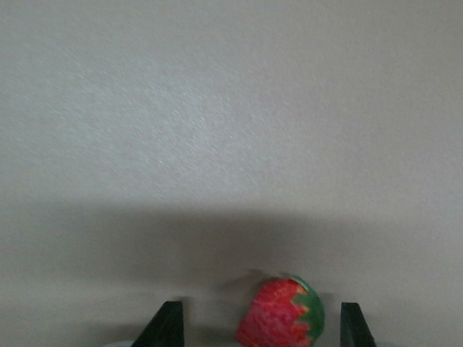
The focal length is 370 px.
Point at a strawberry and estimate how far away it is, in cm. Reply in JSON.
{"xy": [283, 323], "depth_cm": 15.1}
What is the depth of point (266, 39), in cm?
17.0
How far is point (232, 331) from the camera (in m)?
0.166
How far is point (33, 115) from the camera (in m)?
0.150
